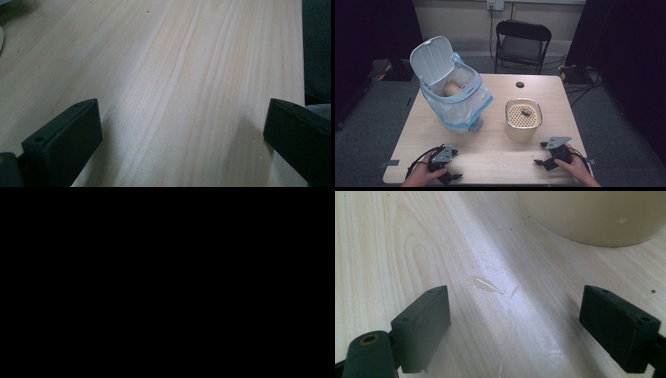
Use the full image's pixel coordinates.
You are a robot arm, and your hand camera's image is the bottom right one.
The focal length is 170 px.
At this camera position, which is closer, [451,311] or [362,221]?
[451,311]

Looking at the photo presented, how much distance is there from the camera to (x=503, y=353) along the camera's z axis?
3.72 inches

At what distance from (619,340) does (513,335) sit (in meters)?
0.052

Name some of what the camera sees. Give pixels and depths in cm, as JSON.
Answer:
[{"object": "cream container", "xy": [592, 217], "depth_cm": 11.0}]

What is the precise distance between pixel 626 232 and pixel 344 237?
0.210m

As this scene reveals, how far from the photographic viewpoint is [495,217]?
14.2 centimetres

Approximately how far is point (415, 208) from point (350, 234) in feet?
0.176

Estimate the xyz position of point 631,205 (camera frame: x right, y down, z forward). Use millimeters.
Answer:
(76, -45, 97)

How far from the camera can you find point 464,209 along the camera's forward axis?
0.146m

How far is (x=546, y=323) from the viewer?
0.102m

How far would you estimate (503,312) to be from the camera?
105 millimetres

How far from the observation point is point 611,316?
7.0 centimetres

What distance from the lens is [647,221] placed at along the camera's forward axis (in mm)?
108

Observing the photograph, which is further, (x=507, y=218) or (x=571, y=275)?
(x=507, y=218)

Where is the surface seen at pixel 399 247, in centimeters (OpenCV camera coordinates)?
(-7.6, -2.8, 12.8)

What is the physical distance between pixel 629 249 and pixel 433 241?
0.487 feet

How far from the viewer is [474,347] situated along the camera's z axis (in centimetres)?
9.6
